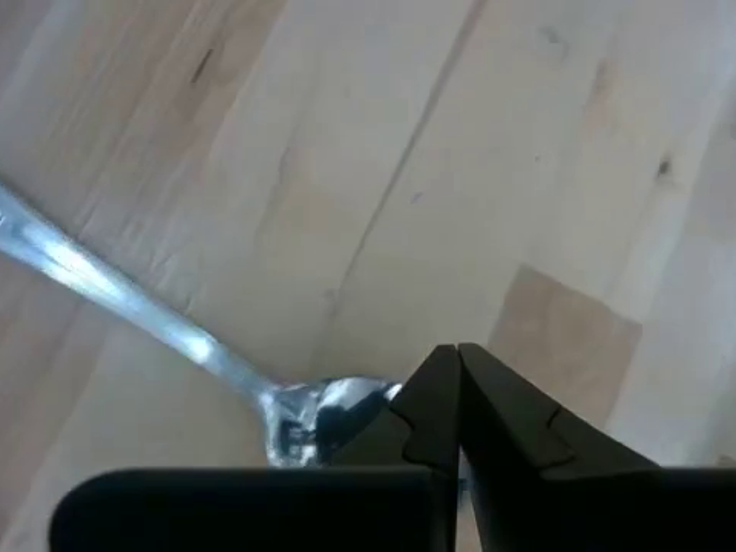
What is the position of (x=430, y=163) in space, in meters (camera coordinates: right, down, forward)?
(0.017, -0.031, 0.135)

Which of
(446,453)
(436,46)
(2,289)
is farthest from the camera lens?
(436,46)

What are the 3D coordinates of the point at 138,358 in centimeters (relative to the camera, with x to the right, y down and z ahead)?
(-5.3, 1.9, 12.0)

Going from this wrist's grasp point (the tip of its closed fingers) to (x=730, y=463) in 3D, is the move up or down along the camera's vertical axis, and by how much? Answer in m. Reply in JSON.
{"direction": "down", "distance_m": 0.041}

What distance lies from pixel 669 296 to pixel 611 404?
0.039 metres

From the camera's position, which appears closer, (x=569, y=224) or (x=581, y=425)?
(x=581, y=425)

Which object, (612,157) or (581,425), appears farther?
(612,157)

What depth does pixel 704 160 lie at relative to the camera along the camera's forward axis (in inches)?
5.97

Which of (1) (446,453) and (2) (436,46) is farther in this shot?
(2) (436,46)

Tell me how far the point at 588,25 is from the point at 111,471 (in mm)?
177

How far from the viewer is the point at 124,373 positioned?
4.71 inches

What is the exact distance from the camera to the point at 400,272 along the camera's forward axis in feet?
0.433

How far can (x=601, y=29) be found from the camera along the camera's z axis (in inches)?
5.78

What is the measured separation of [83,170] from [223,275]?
1.52 inches

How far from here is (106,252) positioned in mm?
120

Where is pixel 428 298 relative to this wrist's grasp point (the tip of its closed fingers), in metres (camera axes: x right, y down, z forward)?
(-0.005, -0.014, 0.025)

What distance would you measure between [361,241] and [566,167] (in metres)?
0.066

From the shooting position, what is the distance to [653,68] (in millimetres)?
150

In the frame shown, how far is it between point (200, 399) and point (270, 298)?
0.029 metres

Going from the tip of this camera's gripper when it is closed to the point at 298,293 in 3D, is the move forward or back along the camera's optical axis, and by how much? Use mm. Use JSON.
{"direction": "forward", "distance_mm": 19}

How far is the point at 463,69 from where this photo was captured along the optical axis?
13.8cm

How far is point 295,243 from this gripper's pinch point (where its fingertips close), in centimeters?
5.2

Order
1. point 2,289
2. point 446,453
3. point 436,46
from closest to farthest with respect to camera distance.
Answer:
point 446,453 < point 2,289 < point 436,46

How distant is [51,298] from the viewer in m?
0.118

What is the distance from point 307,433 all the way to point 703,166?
0.483 ft

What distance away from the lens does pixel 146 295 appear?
0.121 meters

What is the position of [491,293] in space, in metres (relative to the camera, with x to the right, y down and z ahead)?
(0.035, 0.005, 0.136)
